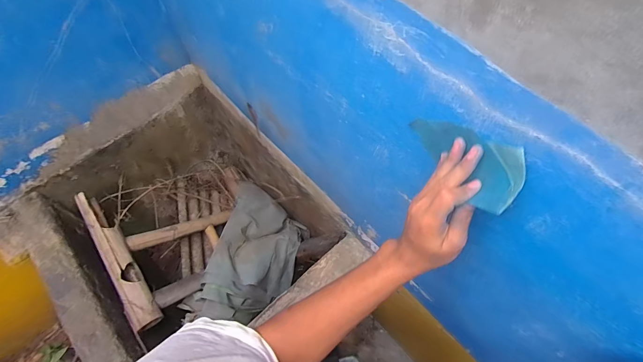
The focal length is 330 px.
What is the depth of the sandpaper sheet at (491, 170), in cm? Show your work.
Opposite edges: (409, 126), (525, 166)
True span ≈ 12.8 cm
Span in the image = √((525 - 409)² + (166 - 126)²) = 123 px
Depth = focal length × true span / span in the image = 330 × 12.8 / 123 = 34.3 cm
